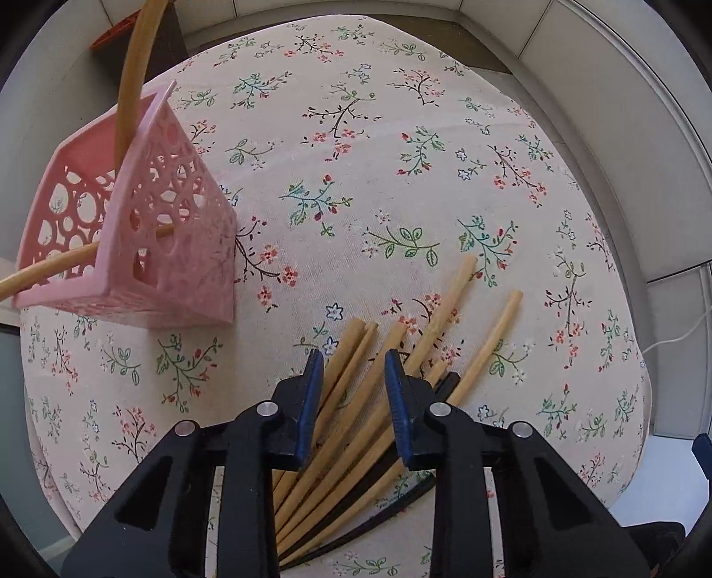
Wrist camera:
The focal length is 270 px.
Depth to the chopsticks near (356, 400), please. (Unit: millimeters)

approx. 134 mm

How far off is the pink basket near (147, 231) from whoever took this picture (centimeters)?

approx. 6.1 cm

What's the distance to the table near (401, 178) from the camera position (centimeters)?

approx. 16.4 cm

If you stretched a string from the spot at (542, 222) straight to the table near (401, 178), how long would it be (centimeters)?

approx. 11.3 cm

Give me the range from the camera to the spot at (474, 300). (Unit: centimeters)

approx. 15.1 cm

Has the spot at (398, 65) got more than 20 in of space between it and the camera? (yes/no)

no

